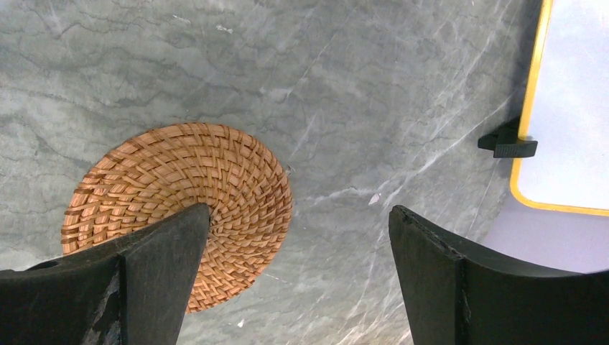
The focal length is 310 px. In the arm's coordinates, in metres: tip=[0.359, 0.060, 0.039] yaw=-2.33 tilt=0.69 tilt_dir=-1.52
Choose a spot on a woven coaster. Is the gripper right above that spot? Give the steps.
Woven coaster: at (189, 163)
Where the gripper would land: (274, 187)
Offset right in the image ≈ -0.043 m
Offset up in the image ≈ 0.023 m
Image right, in the arm's axes = (cos(yaw), sin(yaw)) = (cos(-2.33), sin(-2.33)) = (-0.688, -0.725)
Image up, in the arm's axes = (-sin(yaw), cos(yaw)) = (0.725, -0.688)
Move = offset right × image right + offset up × image up = -0.043 × (-0.688, -0.725) + 0.023 × (0.725, -0.688) = (0.046, 0.015) m
Goal = tip + move = (0.359, 0.060) + (0.046, 0.015) = (0.405, 0.075) m
Length of the move = √(0.046² + 0.015²) = 0.048 m
Lined up (within 0.02 m)? 0.048 ≥ 0.02, so no
